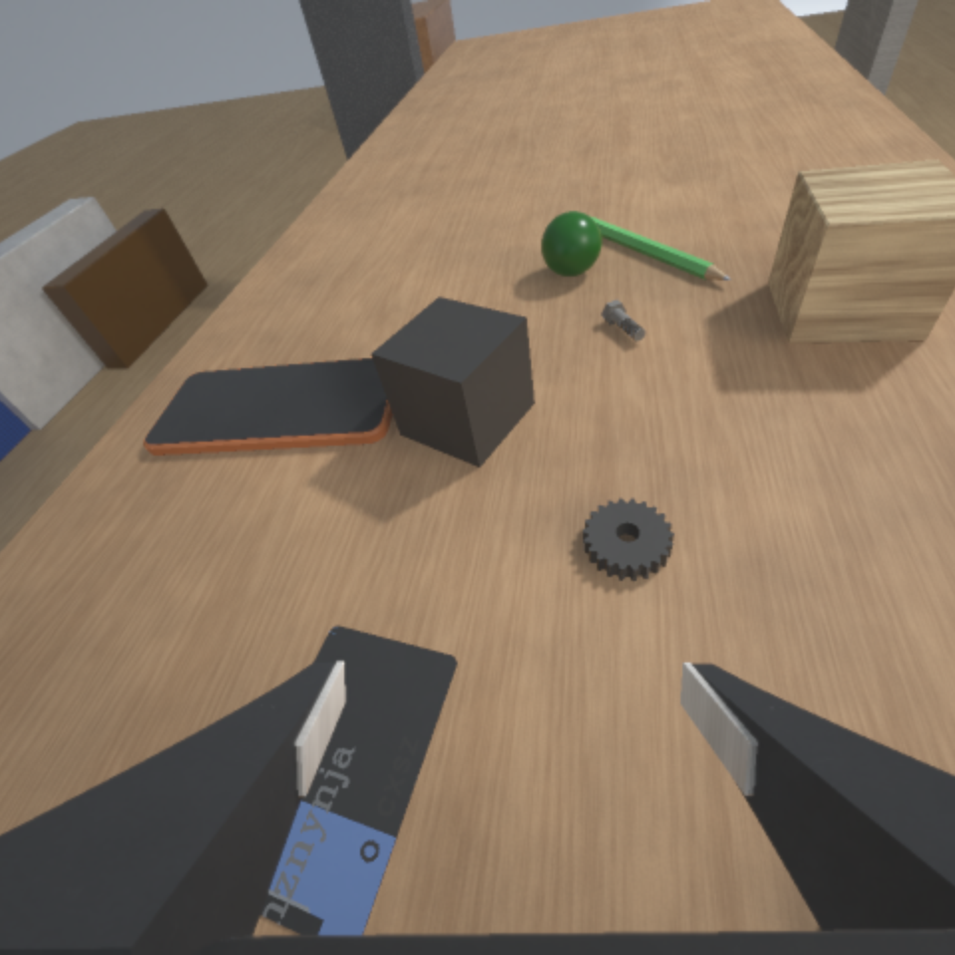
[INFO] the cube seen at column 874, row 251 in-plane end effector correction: 18 cm to the right / 13 cm up
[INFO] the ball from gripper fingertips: 30 cm
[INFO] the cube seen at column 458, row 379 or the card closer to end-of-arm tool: the card
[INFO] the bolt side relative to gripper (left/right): right
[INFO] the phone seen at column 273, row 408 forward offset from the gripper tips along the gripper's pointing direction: 20 cm
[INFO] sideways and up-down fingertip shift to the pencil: 12 cm to the right / 16 cm up
